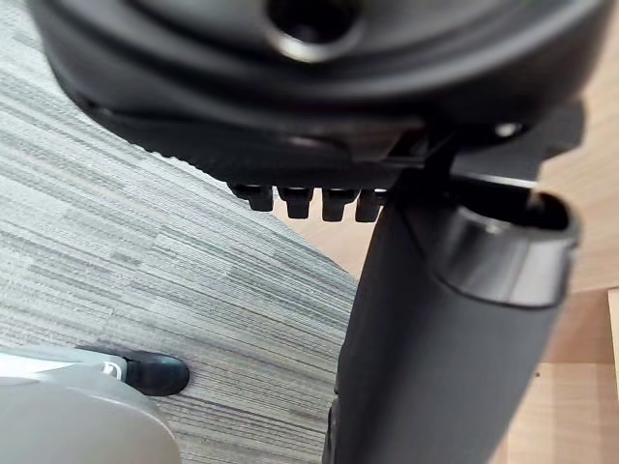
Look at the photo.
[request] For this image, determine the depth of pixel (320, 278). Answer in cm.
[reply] 68.4 centimeters
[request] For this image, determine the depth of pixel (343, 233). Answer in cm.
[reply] 58.1 centimeters
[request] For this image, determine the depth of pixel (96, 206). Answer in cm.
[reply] 52.0 centimeters
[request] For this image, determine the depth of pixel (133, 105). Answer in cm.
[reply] 4.4 centimeters
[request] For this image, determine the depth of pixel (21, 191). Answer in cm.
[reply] 47.6 centimeters
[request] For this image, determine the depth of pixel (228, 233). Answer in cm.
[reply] 61.3 centimeters
